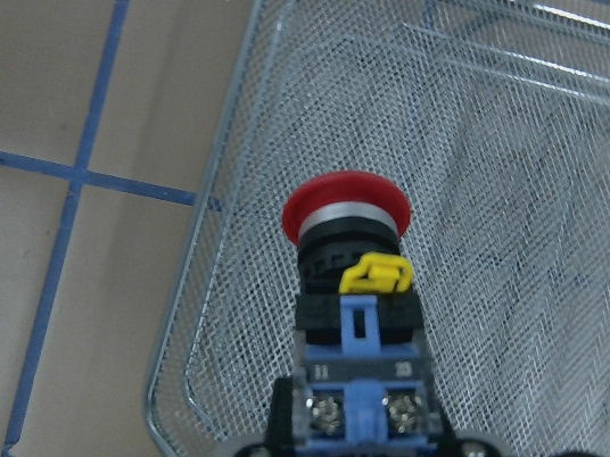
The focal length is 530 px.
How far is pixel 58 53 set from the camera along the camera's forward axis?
1.289 feet

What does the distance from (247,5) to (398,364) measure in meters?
0.354

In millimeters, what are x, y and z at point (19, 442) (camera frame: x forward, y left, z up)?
(380, 202, -152)

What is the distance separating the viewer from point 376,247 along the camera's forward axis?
15.4 cm

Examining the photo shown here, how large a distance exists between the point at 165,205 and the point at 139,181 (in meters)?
0.026

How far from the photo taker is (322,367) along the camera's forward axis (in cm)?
12.7

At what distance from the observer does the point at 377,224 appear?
159 mm

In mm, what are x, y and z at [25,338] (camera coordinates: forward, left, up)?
(383, 200, -79)

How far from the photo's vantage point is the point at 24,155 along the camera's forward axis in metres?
0.388

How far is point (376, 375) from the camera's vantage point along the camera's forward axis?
4.90 inches

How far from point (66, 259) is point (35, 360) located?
75 mm

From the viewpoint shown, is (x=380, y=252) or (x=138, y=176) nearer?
(x=380, y=252)

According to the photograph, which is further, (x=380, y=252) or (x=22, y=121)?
(x=22, y=121)

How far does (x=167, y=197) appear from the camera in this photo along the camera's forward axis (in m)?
0.395

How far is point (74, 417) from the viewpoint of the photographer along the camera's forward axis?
38.3 centimetres

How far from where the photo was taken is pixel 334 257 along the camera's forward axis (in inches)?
5.93

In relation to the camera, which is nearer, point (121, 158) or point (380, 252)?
point (380, 252)

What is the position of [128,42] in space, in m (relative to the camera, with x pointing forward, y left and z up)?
(0.398, 0.133, 0.140)

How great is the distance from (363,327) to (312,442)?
3.2 cm

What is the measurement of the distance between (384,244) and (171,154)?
10.91 inches

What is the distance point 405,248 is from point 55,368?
26.6 centimetres
